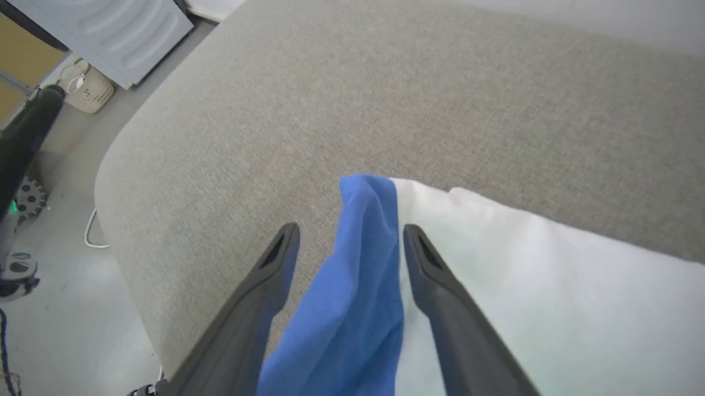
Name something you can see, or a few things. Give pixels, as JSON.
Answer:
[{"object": "pale cabinet", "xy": [110, 28]}, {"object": "wicker basket", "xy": [88, 88]}]

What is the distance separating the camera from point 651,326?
113 mm
